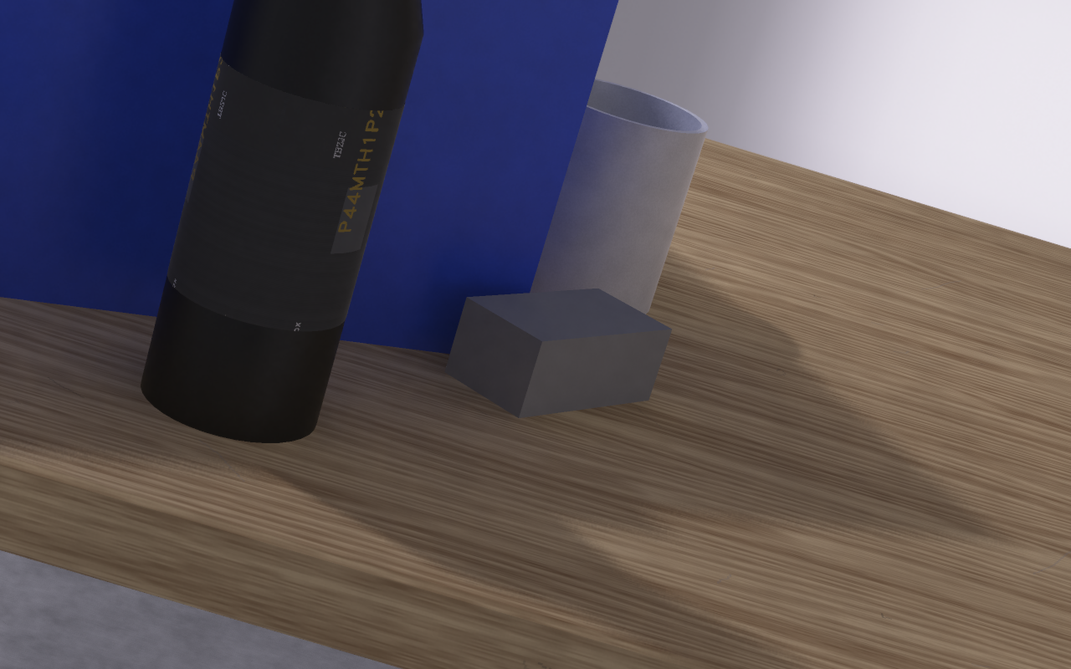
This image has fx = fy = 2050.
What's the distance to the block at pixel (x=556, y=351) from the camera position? 0.750 m, roughly.
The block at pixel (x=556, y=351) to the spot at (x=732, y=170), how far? Around 0.519 m.
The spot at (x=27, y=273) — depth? 0.716 m.
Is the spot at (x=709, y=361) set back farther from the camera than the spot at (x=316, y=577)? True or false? true
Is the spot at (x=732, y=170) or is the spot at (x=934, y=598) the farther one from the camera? The spot at (x=732, y=170) is the farther one.
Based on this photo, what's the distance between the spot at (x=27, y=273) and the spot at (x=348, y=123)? My estimate is 0.155 m.
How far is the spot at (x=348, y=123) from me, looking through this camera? About 0.629 m.
